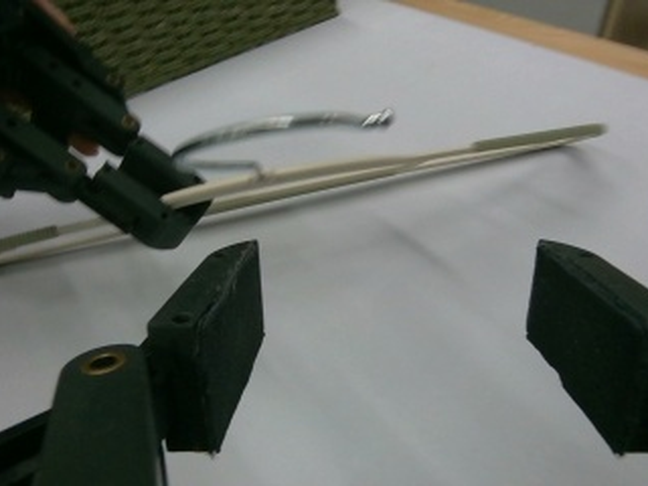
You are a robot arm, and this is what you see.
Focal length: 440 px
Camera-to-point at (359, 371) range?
20.2 cm

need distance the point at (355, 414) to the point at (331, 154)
19.1 cm

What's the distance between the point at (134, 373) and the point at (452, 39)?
45.6 cm

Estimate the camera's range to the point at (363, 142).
32.7 cm

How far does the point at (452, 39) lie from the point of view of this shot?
43.1 cm

